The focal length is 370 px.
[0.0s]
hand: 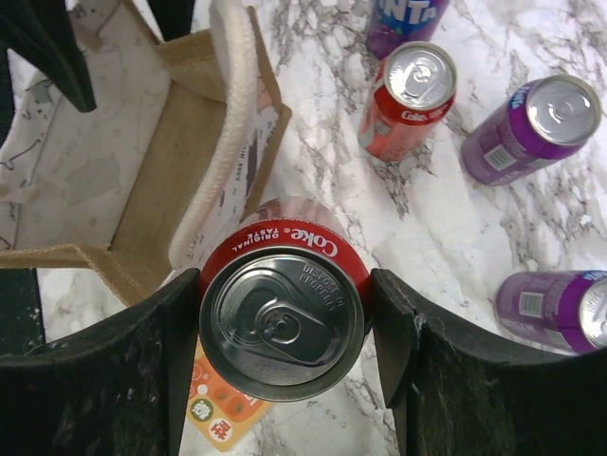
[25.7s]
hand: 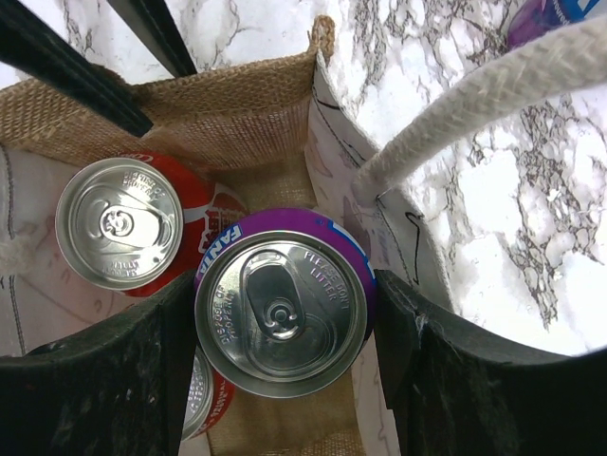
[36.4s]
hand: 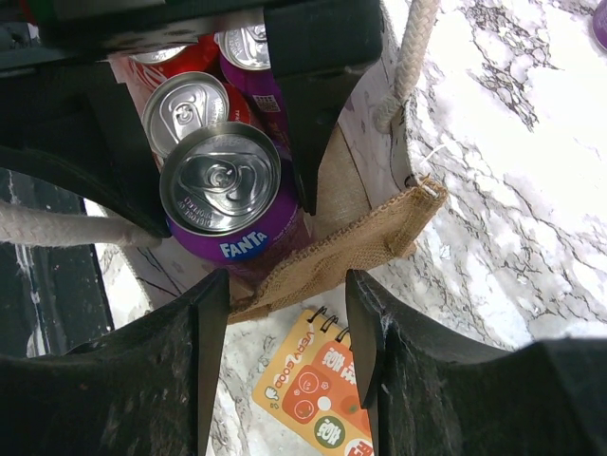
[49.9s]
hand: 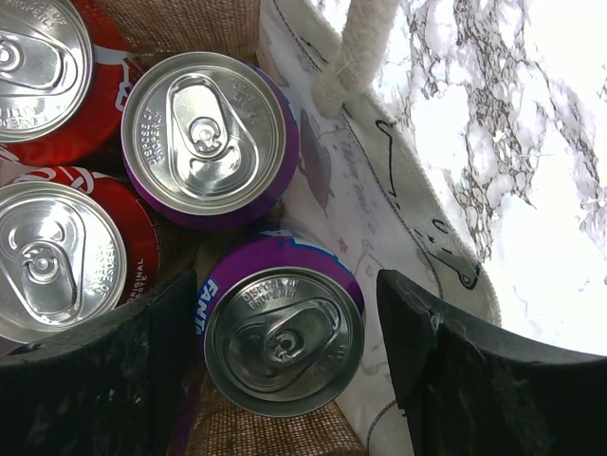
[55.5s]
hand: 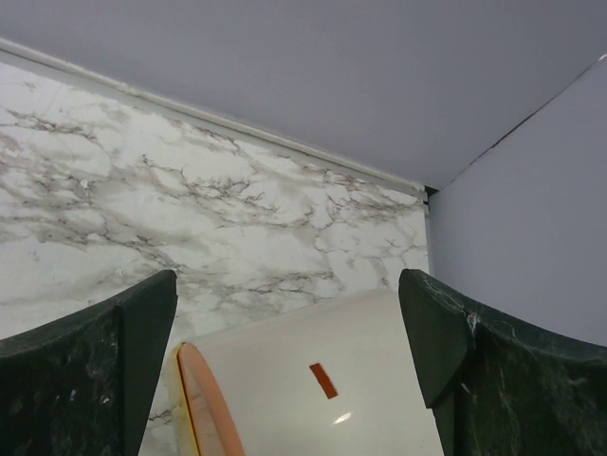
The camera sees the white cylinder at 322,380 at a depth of 21.3 centimetres.
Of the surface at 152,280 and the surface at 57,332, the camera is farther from the surface at 152,280.
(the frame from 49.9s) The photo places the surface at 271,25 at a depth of 14.4 centimetres.
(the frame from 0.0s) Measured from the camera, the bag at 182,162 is 38.8 centimetres away.
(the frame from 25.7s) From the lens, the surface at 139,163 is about 14.7 centimetres away.
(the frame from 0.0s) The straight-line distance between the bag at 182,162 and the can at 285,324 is 31.2 centimetres.
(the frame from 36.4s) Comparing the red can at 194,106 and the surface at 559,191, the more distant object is the surface at 559,191.
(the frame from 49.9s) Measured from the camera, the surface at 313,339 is 12.0 centimetres away.
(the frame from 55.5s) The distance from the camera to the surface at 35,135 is 45.8 centimetres.
